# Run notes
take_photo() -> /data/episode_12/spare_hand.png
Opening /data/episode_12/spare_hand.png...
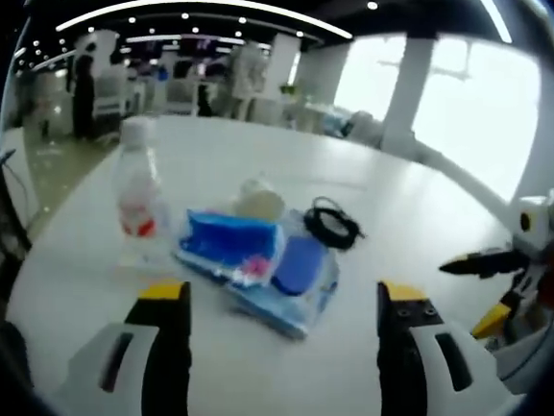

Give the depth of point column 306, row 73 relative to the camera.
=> 4.98 m
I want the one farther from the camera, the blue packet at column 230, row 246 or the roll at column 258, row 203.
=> the roll
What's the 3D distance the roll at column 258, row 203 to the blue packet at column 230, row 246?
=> 0.09 m
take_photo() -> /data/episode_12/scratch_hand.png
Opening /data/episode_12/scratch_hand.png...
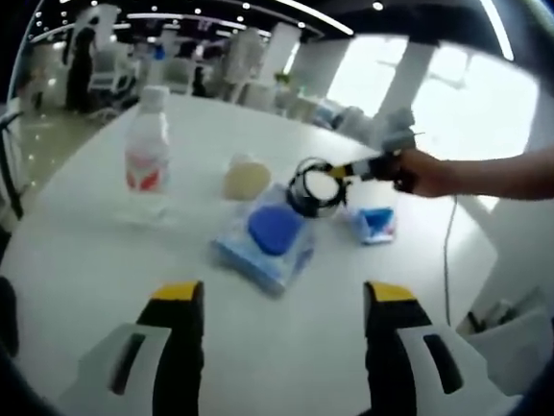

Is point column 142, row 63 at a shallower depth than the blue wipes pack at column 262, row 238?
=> no
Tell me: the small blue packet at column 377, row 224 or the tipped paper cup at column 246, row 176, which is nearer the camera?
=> the tipped paper cup
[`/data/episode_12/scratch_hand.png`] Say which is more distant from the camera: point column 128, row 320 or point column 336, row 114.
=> point column 336, row 114
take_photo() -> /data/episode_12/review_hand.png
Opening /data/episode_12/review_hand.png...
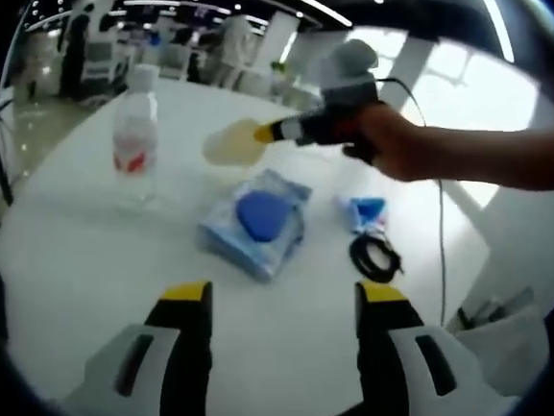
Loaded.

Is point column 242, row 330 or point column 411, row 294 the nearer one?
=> point column 242, row 330
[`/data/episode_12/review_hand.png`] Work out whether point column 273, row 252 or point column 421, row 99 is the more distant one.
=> point column 421, row 99
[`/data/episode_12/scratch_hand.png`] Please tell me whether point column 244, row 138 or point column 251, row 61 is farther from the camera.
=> point column 251, row 61
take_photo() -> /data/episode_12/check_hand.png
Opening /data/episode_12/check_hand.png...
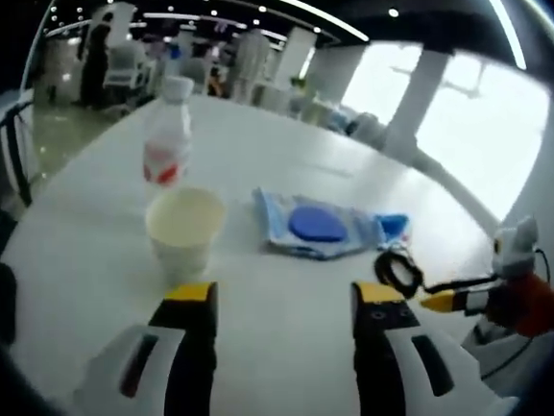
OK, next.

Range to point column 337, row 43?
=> 3.87 m
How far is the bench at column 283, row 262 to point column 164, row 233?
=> 0.16 m
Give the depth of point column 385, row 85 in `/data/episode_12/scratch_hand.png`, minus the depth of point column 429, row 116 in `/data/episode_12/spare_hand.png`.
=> 0.69 m
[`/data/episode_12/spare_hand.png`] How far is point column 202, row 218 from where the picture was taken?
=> 0.25 m
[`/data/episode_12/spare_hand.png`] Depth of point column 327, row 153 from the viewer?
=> 0.83 m
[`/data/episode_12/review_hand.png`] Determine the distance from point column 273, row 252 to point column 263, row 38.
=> 5.45 m
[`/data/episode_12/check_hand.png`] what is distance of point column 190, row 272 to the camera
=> 0.17 m
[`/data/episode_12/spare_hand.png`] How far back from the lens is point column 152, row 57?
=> 2.10 m
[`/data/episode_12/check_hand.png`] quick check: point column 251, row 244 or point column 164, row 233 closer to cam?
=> point column 164, row 233
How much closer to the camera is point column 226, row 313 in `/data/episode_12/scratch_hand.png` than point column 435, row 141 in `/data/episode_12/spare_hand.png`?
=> 1.73 m
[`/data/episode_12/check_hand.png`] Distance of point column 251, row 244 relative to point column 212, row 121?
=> 0.49 m
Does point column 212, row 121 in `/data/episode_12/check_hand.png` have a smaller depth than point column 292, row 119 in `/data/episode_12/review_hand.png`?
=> no
